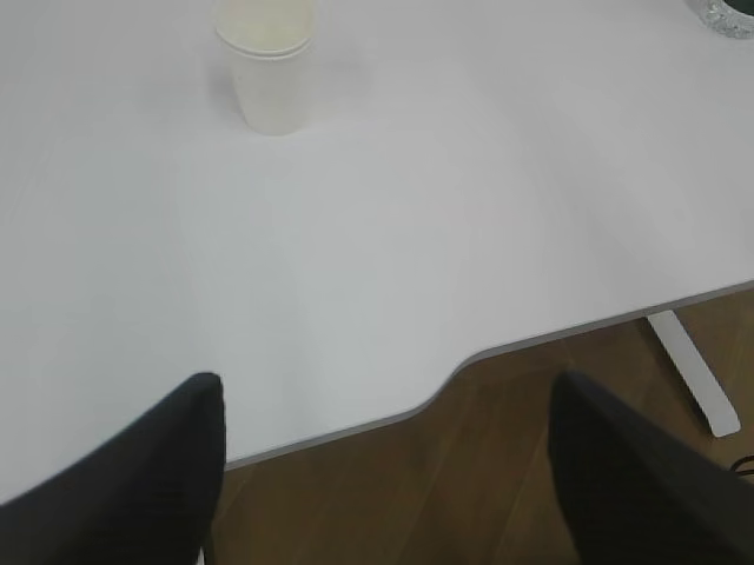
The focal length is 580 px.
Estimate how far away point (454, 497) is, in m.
1.014
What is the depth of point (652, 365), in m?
1.167
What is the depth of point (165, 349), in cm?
36.9
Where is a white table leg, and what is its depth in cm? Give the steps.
Pixel: (695, 372)
Endpoints: (682, 379), (708, 364)
Span in pixels = √((708 - 682)² + (379 - 364)²) = 30 px
Actual span ≈ 6.3 cm
Distance = focal length · actual span / span in pixels = 580 · 6.3 / 30 = 121.8 cm
